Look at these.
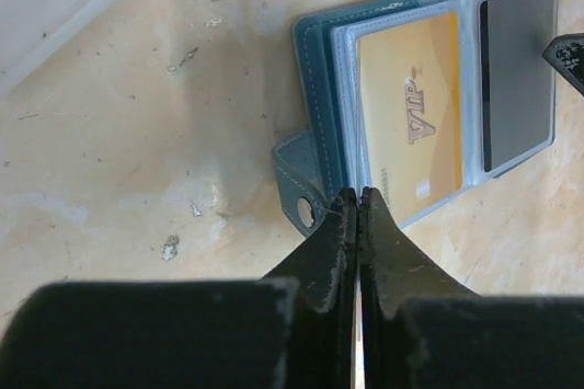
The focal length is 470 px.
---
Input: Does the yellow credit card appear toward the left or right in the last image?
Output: right
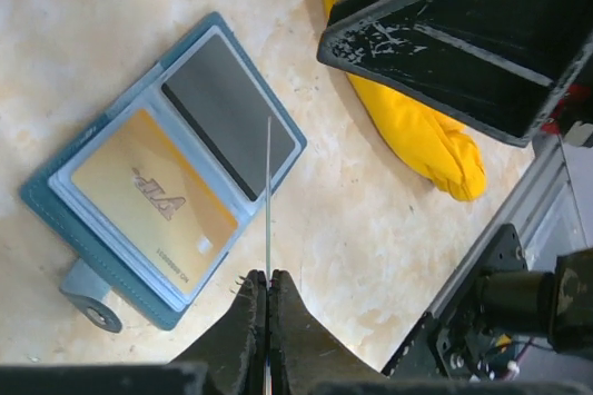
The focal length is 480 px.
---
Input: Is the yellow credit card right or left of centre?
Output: left
